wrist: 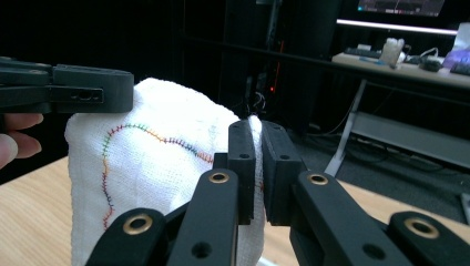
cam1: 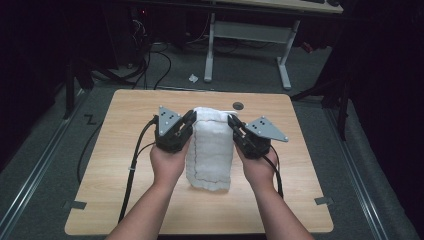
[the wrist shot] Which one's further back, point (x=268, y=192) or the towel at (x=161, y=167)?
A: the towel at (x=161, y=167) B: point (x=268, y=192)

A

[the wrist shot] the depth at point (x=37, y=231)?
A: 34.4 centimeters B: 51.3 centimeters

A

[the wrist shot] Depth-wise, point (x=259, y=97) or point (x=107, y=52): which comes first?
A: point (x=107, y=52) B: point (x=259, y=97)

A

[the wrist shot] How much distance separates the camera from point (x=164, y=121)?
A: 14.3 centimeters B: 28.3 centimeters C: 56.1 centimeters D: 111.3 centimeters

A

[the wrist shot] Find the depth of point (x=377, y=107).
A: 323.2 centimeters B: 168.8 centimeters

B

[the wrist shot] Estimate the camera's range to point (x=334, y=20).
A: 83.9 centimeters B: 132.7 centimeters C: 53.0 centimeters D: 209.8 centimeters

B

